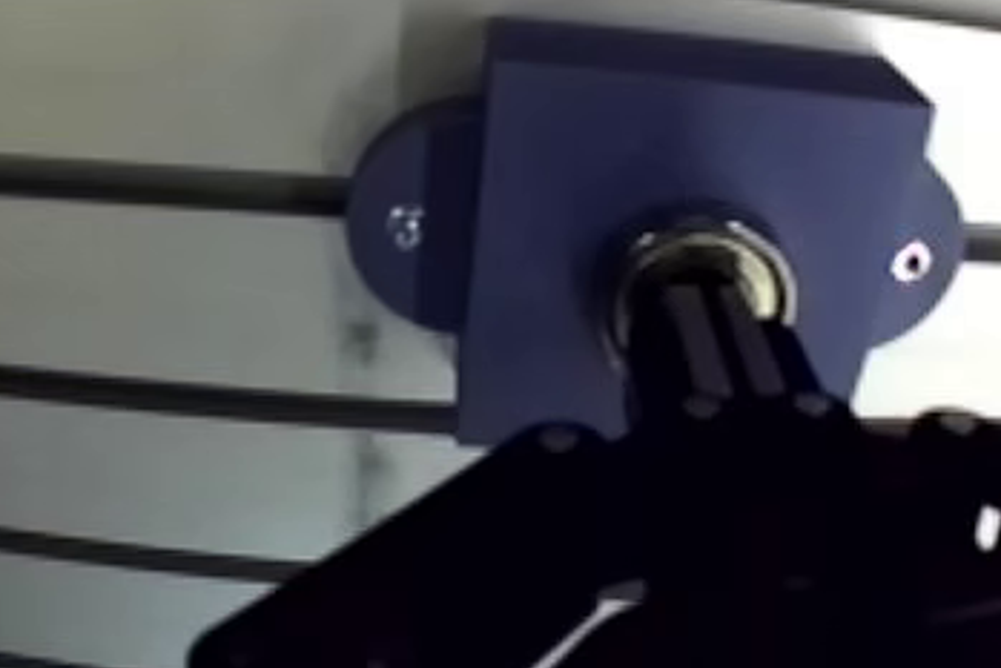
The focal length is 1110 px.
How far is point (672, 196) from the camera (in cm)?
17.9
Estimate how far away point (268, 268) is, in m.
0.211
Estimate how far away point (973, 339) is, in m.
0.226
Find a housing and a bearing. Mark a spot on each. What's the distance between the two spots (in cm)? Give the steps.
Housing: at (563, 161), depth ≈ 17.6 cm
Bearing: at (712, 227), depth ≈ 17.7 cm
Difference across the image ≈ 2.6 cm
Depth difference = 17.7 - 17.6 = 0.1 cm
Straight-line distance = √(difference across the image² + depth difference²) = √(2.6² + 0.1²) = 2.6 cm
